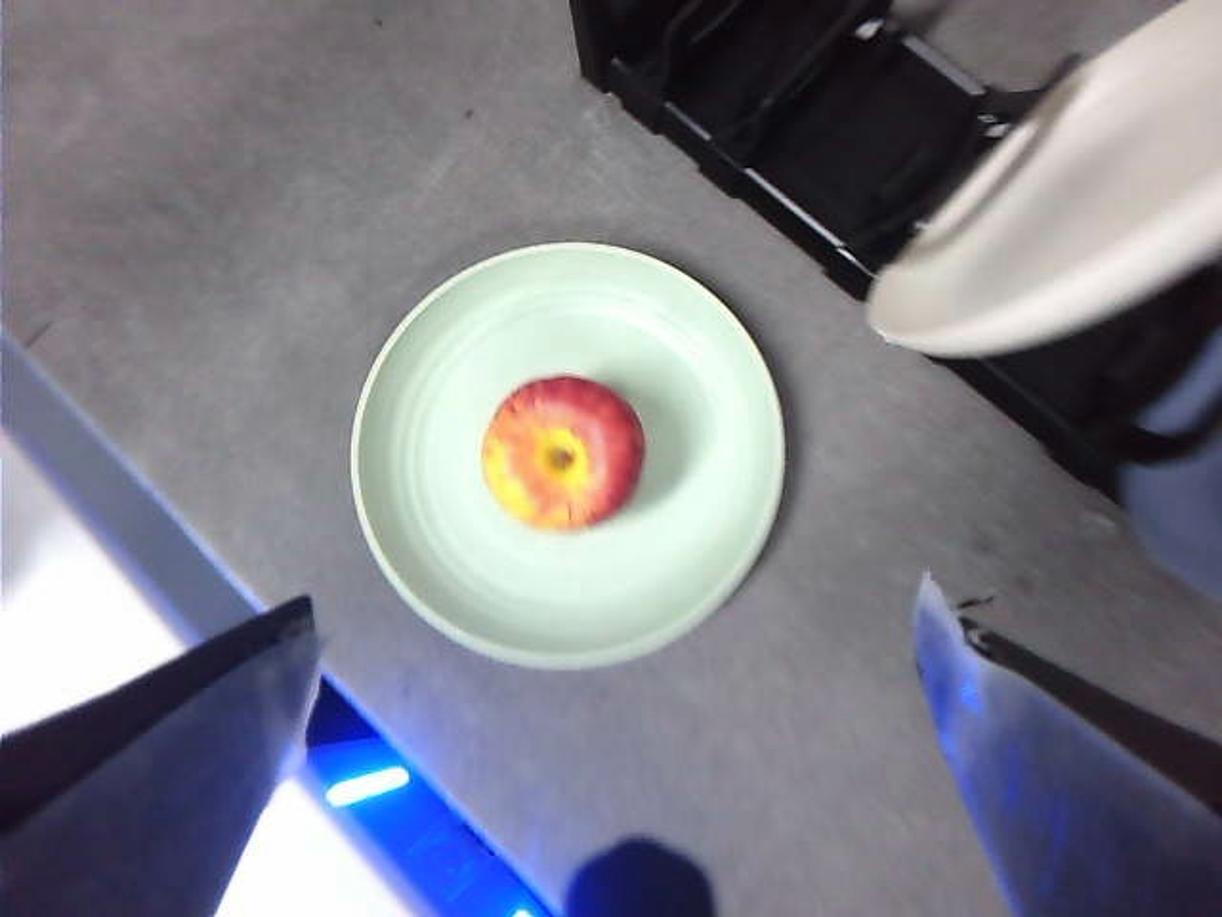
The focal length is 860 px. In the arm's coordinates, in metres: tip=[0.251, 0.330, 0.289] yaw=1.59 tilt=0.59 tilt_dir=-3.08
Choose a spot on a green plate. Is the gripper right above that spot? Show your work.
Green plate: at (600, 593)
Where the gripper would land: (638, 639)
Gap right in the picture ~ -0.018 m
Gap up in the picture ~ 0.021 m
Picture right, in the arm's axes = (cos(yaw), sin(yaw)) = (cos(1.59), sin(1.59)) = (-0.019, 1.000)
Picture up, in the arm's axes = (-sin(yaw), cos(yaw)) = (-1.000, -0.019)
Move = gap right * picture right + gap up * picture up = -0.018 * (-0.019, 1.000) + 0.021 * (-1.000, -0.019) = (-0.021, -0.018) m
Goal = tip + move = (0.251, 0.330) + (-0.021, -0.018) = (0.230, 0.312) m
Distance to move = sqrt((-0.021)**2 + (-0.018)**2) = 0.028 m
Lined up (within 0.02 m)? 0.028 >= 0.02, so no
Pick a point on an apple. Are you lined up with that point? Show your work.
Apple: at (562, 440)
Where the gripper would land: (638, 639)
Gap right in the picture ~ -0.030 m
Gap up in the picture ~ 0.079 m
Picture right, in the arm's axes = (cos(yaw), sin(yaw)) = (cos(1.59), sin(1.59)) = (-0.019, 1.000)
Picture up, in the arm's axes = (-sin(yaw), cos(yaw)) = (-1.000, -0.019)
Move = gap right * picture right + gap up * picture up = -0.030 * (-0.019, 1.000) + 0.079 * (-1.000, -0.019) = (-0.078, -0.032) m
Goal = tip + move = (0.251, 0.330) + (-0.078, -0.032) = (0.173, 0.298) m
Distance to move = sqrt((-0.078)**2 + (-0.032)**2) = 0.084 m
Lined up (within 0.02 m)? 0.084 >= 0.02, so no
